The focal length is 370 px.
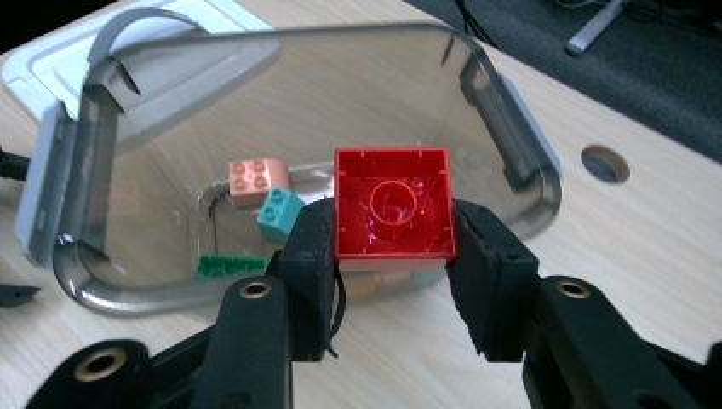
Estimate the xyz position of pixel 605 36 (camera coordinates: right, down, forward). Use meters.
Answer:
(1.060, -0.725, 1.588)

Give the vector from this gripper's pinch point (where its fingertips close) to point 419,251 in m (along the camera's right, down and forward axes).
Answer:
(0.007, 0.006, -0.016)

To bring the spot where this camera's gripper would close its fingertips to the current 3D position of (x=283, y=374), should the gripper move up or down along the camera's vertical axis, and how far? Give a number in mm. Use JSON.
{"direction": "down", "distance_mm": 17}

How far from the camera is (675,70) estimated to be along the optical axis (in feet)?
4.978

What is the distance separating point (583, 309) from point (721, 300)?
372 millimetres

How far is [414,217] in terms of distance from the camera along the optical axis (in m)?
0.098

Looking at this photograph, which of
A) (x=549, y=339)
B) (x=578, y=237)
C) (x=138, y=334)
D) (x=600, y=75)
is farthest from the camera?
(x=600, y=75)

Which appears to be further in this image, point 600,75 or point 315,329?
point 600,75

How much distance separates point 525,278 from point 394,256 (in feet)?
0.101

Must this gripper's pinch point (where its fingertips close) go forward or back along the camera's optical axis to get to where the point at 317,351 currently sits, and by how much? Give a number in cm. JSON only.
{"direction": "back", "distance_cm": 3.6}

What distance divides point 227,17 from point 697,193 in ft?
1.759

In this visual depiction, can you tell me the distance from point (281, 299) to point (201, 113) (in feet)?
0.766

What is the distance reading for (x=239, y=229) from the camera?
11.88 inches

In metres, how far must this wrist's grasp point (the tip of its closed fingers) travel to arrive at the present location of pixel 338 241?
0.024

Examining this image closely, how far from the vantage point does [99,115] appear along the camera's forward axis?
19.3cm

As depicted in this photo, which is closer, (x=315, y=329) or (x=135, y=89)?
(x=315, y=329)

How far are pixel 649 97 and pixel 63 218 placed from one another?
1.819 m

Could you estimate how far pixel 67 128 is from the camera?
196 mm

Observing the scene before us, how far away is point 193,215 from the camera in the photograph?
305mm

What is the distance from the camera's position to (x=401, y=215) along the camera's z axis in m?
0.104

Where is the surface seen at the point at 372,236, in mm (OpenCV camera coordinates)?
(3, 8, 99)

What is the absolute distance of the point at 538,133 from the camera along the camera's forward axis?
0.232 meters

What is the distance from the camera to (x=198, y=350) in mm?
65

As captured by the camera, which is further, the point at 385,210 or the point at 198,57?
the point at 198,57

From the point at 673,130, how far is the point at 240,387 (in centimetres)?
176.5

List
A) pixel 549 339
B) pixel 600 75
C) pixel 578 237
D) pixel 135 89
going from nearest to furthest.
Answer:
pixel 549 339, pixel 135 89, pixel 578 237, pixel 600 75

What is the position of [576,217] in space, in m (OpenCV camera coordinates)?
(0.200, 0.012, 0.340)
